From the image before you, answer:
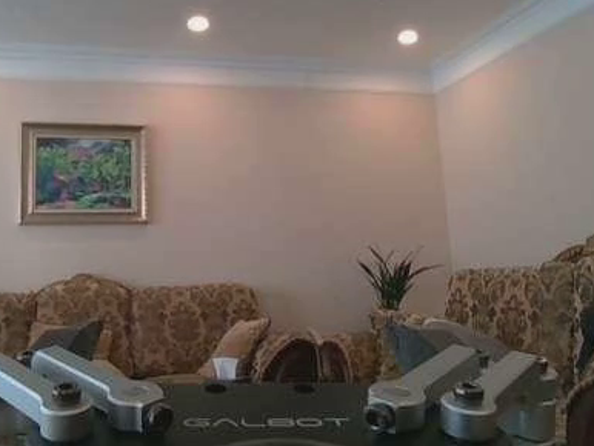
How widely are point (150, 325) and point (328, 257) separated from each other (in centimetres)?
137.1

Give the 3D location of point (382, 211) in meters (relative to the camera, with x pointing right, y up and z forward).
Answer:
(0.597, 0.086, 4.419)

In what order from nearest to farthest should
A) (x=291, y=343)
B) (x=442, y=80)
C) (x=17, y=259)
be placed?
(x=291, y=343), (x=17, y=259), (x=442, y=80)

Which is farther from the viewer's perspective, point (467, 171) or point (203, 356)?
point (467, 171)

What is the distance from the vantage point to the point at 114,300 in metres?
3.414

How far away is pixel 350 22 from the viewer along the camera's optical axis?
3786mm

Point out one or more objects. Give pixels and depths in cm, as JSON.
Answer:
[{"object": "framed painting", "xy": [82, 171], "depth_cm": 367.8}, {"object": "potted plant", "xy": [393, 283], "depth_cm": 400.4}]

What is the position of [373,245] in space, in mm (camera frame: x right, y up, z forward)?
(522, -154, 4351)

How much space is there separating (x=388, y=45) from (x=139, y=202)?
2.018 metres

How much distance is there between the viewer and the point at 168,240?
12.580 feet

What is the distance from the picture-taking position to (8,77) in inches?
141.45

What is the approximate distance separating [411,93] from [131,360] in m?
2.839

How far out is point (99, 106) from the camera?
3.783m

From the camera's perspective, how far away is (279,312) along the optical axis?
4014 mm

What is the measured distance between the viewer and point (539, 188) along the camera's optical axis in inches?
148.43

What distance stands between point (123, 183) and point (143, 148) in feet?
0.882

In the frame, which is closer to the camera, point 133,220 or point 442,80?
point 133,220

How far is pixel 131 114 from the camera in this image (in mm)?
3855
